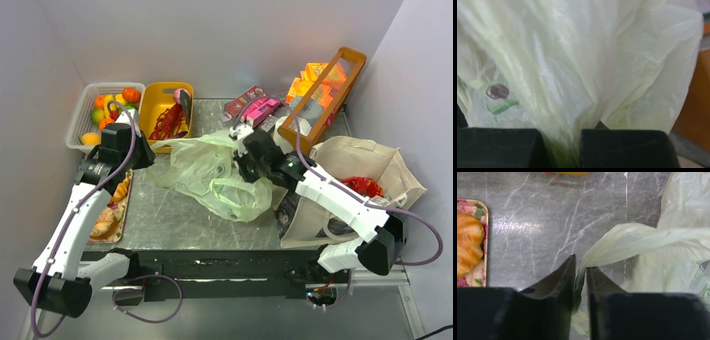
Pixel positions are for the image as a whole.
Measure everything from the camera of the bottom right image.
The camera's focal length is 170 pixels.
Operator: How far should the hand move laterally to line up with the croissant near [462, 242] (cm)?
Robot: 21.1 cm to the left.
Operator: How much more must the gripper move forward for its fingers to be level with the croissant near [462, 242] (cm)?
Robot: About 9.9 cm.
